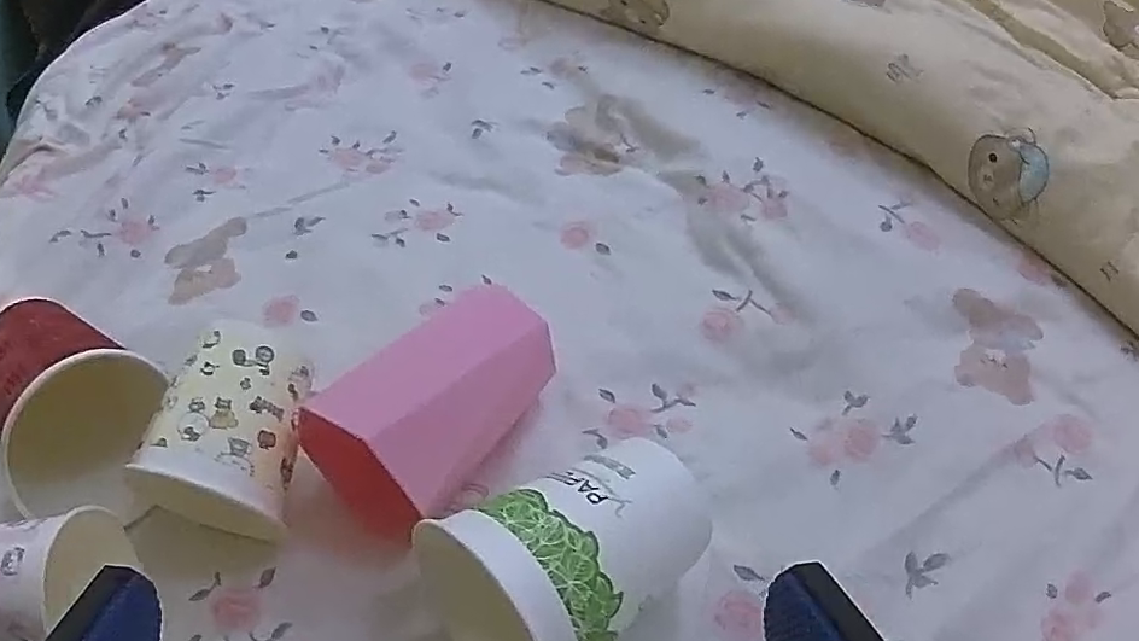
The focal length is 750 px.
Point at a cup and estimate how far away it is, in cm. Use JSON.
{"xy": [535, 580], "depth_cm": 20.2}
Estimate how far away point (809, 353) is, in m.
0.314
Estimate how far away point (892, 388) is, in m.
0.288
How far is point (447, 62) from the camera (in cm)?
53.3
